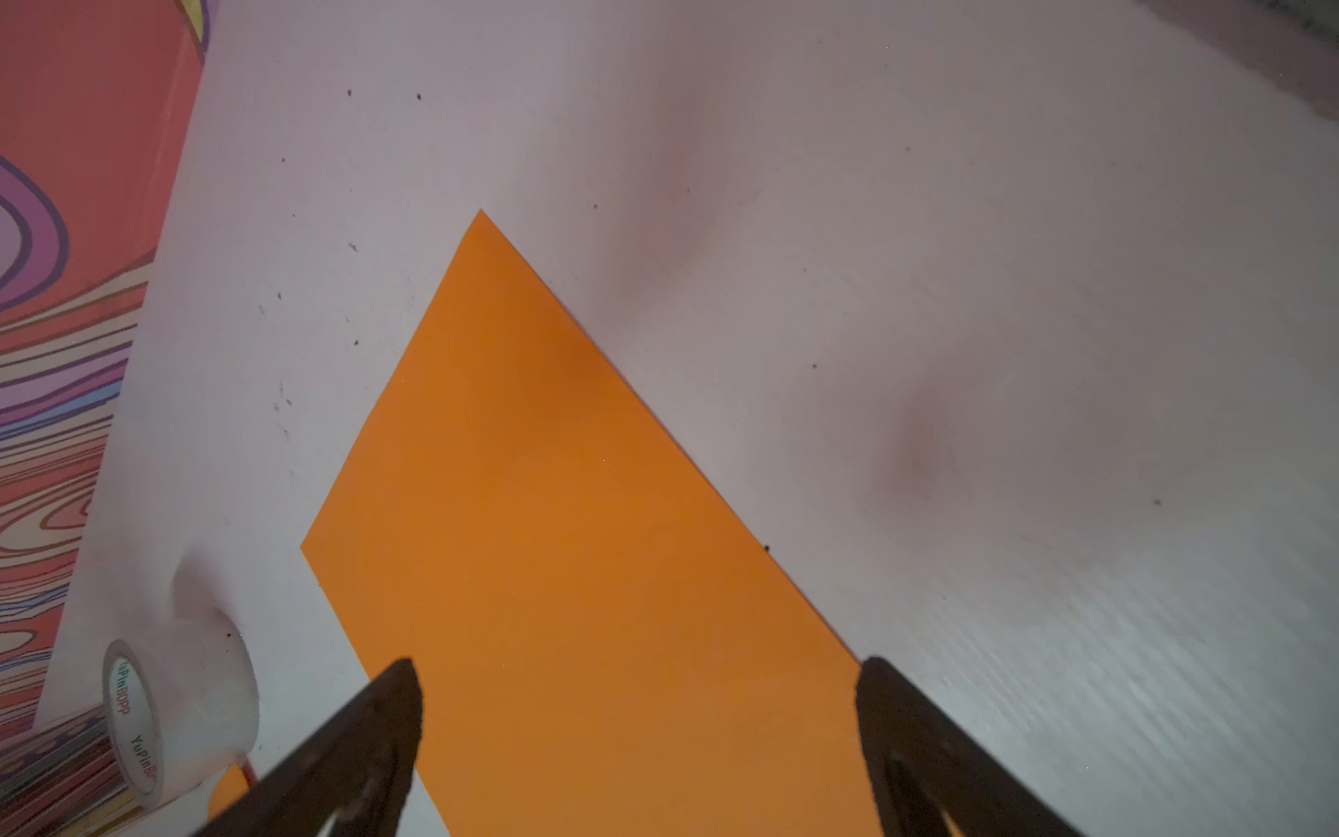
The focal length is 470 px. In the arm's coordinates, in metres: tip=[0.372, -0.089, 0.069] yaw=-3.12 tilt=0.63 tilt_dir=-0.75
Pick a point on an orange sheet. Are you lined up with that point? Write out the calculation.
Orange sheet: pixel (527, 547)
Spot straight below the gripper: (737, 583)
Error right in the image ≈ -0.087 m
Error up in the image ≈ -0.002 m
Image right, in the arm's axes = (cos(yaw), sin(yaw)) = (cos(-3.12), sin(-3.12)) = (-1.000, -0.022)
Image up, in the arm's axes = (-sin(yaw), cos(yaw)) = (0.022, -1.000)
Move = error right × image right + error up × image up = -0.087 × (-1.000, -0.022) + (-0.002) × (0.022, -1.000) = (0.087, 0.004) m
Target = tip + move = (0.372, -0.089) + (0.087, 0.004) = (0.459, -0.085) m
Distance to move = √(0.087² + 0.004²) = 0.087 m
Lined up (within 0.02 m)? 0.087 ≥ 0.02, so no
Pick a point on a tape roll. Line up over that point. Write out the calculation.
Tape roll: pixel (178, 678)
Spot straight below the gripper: (737, 583)
Error right in the image ≈ -0.327 m
Error up in the image ≈ -0.101 m
Image right, in the arm's axes = (cos(yaw), sin(yaw)) = (cos(-3.12), sin(-3.12)) = (-1.000, -0.022)
Image up, in the arm's axes = (-sin(yaw), cos(yaw)) = (0.022, -1.000)
Move = error right × image right + error up × image up = -0.327 × (-1.000, -0.022) + (-0.101) × (0.022, -1.000) = (0.325, 0.108) m
Target = tip + move = (0.372, -0.089) + (0.325, 0.108) = (0.697, 0.019) m
Distance to move = √(0.325² + 0.108²) = 0.342 m
Lined up before the move (within 0.02 m)? 0.342 ≥ 0.02, so no
